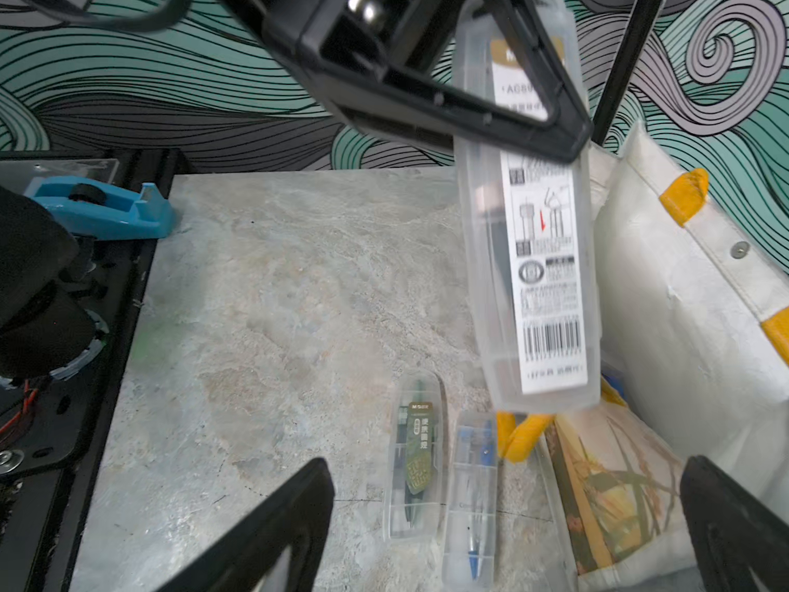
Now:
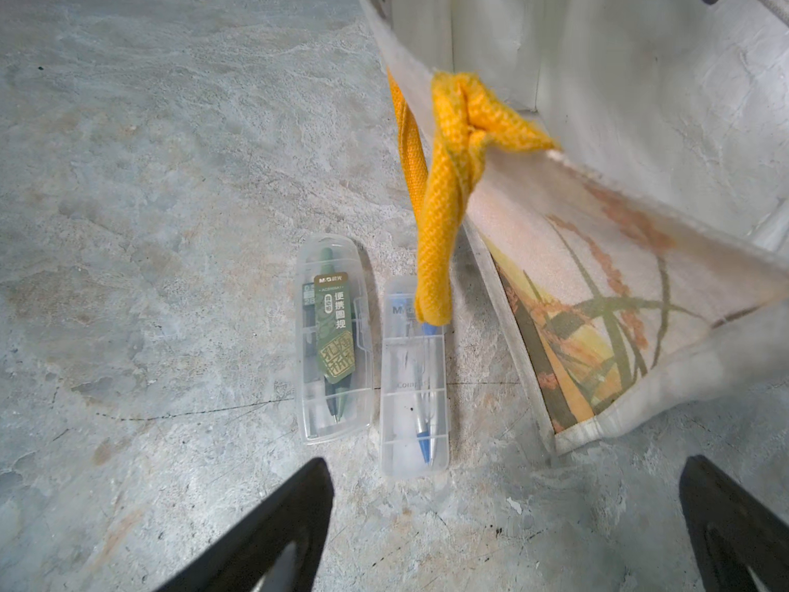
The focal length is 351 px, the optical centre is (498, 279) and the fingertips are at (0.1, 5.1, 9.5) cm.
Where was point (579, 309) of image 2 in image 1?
[615, 474]
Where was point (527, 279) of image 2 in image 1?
[580, 442]
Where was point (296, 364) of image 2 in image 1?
[385, 472]
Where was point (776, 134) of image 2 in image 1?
[744, 375]
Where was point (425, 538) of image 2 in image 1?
out of view
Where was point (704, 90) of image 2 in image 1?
[700, 330]
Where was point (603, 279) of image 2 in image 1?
[635, 462]
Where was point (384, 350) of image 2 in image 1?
[450, 472]
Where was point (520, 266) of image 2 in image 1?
[577, 432]
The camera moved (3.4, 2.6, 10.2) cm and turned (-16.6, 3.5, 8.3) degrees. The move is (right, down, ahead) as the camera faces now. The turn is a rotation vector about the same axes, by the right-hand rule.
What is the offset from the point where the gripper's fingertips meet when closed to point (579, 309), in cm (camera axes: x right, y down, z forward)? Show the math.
Same point in image 1: (615, 474)
Lens distortion: small, but non-square pixels can throw off triangulation
Depth by eye ~ 14.5 cm
Right of the camera = (x - centre x) * depth / focal length = (579 - 498) * 14.5 / 351 = 3.3 cm
Down from the camera = (y - centre y) * depth / focal length = (309 - 279) * 14.5 / 351 = 1.2 cm
Offset = (right, down, depth) - fingertips = (3.3, 1.2, 14.5) - (0.1, 5.1, 9.5) = (3.2, -3.9, 5.0) cm
Between the fingers? no
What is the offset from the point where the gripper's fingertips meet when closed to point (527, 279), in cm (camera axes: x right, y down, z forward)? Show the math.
Same point in image 1: (580, 442)
Lens distortion: small, but non-square pixels can throw off triangulation
Depth by eye ~ 15.9 cm
Right of the camera = (x - centre x) * depth / focal length = (527 - 498) * 15.9 / 351 = 1.3 cm
Down from the camera = (y - centre y) * depth / focal length = (279 - 279) * 15.9 / 351 = 0.0 cm
Offset = (right, down, depth) - fingertips = (1.3, 0.0, 15.9) - (0.1, 5.1, 9.5) = (1.2, -5.1, 6.4) cm
Between the fingers? no
